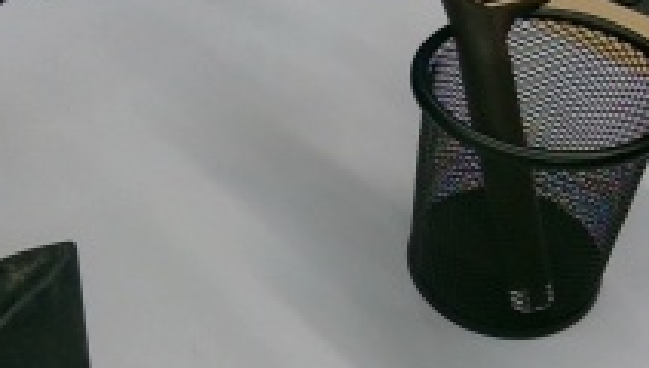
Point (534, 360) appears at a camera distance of 10.1 in.
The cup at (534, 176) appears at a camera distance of 8.1 in.
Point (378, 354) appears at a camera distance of 10.3 in.
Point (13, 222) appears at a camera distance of 12.7 in.
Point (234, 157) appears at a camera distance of 13.8 in.
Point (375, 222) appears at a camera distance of 12.3 in.
